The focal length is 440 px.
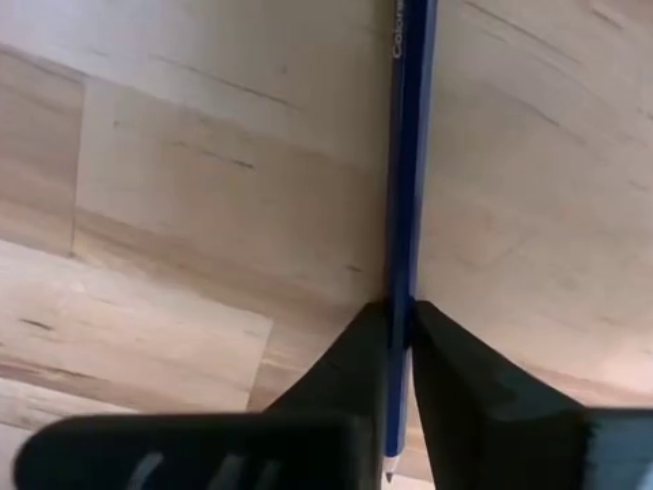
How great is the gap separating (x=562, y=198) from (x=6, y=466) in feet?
0.585

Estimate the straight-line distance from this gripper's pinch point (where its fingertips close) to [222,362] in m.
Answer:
0.050

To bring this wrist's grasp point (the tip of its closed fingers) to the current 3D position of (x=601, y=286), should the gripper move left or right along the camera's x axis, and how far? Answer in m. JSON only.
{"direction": "right", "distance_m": 0.049}

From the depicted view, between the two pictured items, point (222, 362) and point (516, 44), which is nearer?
point (516, 44)

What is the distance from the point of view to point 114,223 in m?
0.104

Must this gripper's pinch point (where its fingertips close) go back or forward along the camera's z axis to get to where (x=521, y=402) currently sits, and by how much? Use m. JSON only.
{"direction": "back", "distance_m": 0.049}

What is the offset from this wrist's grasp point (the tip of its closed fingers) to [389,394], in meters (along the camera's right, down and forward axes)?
(-0.003, 0.020, 0.005)

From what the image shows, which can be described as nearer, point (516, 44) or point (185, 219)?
point (516, 44)

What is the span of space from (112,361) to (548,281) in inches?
4.53

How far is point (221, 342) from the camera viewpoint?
11.7 centimetres

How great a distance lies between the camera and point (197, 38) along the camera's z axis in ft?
0.280

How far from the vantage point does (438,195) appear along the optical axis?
3.77 inches

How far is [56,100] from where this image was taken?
0.092m

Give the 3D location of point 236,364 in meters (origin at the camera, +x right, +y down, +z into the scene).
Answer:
(-0.024, 0.032, 0.120)

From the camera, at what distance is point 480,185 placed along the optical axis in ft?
0.309

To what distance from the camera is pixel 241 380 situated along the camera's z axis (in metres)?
0.122

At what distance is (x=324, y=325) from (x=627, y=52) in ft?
0.291

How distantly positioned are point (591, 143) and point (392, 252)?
0.048 meters

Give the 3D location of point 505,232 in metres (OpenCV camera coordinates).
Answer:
(0.041, -0.003, 0.099)

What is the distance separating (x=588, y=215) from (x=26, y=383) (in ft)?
0.499

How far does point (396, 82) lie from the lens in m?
0.085

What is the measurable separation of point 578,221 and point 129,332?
0.373ft

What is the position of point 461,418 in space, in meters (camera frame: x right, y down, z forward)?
(0.021, 0.027, 0.066)

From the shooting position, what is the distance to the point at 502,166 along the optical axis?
0.092 metres
